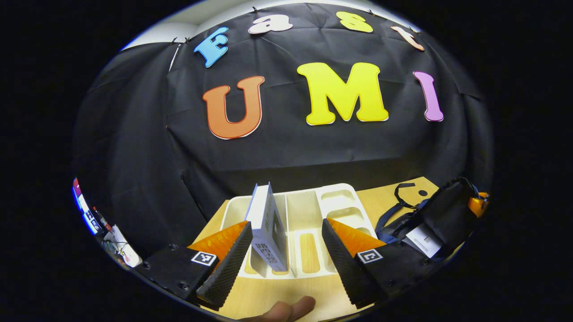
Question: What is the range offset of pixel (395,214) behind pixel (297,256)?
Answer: 5.0 centimetres

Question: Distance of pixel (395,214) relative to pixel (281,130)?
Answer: 58.4 centimetres

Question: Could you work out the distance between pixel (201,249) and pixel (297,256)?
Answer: 35.7 centimetres

